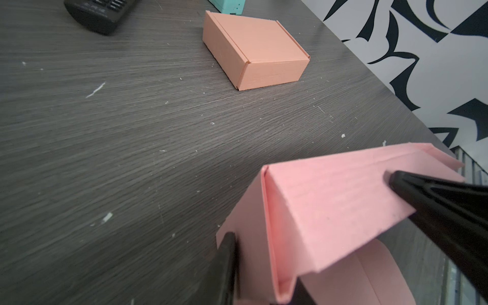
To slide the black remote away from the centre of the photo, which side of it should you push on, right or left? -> right
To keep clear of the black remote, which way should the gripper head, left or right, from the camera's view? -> right
